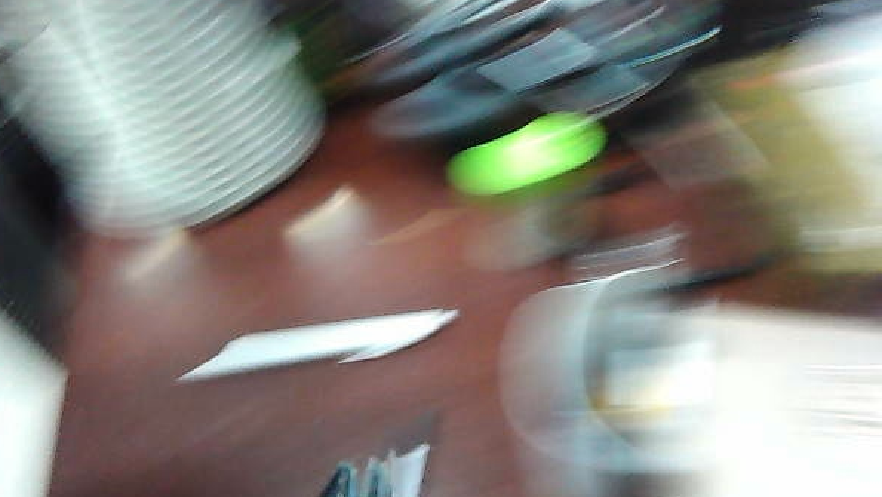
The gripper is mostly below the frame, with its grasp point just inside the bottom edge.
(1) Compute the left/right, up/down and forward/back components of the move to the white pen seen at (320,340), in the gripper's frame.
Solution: 5.8 centimetres to the left, 21.4 centimetres down, 26.8 centimetres forward.
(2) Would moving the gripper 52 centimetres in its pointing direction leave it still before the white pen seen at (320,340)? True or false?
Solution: False.
